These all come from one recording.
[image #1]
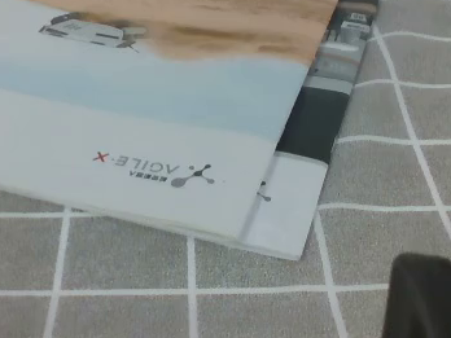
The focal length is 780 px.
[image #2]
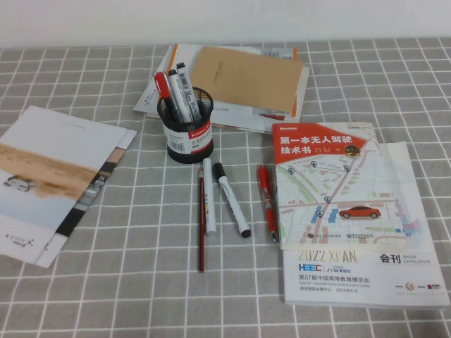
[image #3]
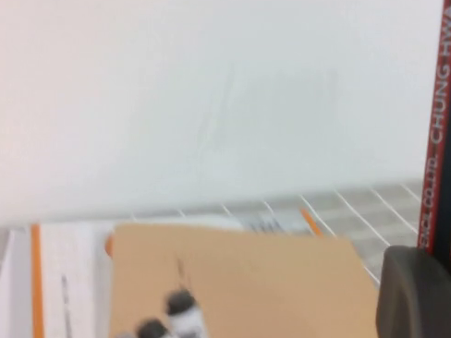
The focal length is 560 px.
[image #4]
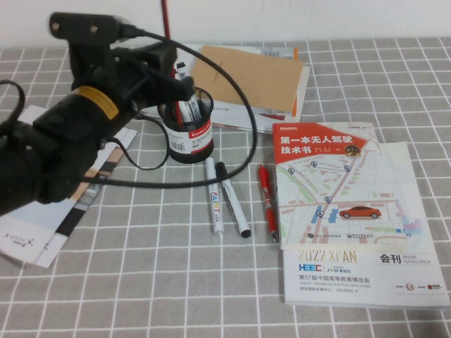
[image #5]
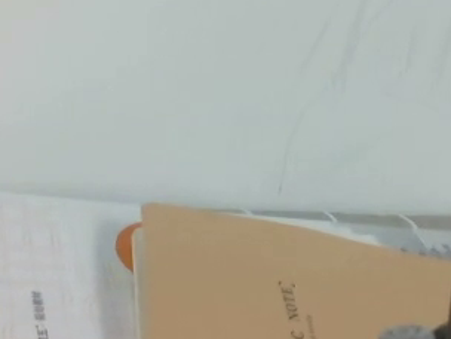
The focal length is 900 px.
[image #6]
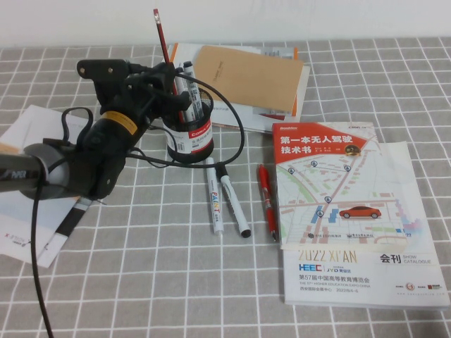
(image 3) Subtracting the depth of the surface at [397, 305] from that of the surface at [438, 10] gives 454 millimetres.
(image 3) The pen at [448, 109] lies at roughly 100 millimetres from the camera.
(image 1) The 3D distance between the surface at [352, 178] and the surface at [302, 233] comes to 40 millimetres.
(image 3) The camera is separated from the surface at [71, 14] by 429 millimetres.
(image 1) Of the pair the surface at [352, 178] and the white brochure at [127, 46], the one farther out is the white brochure at [127, 46].
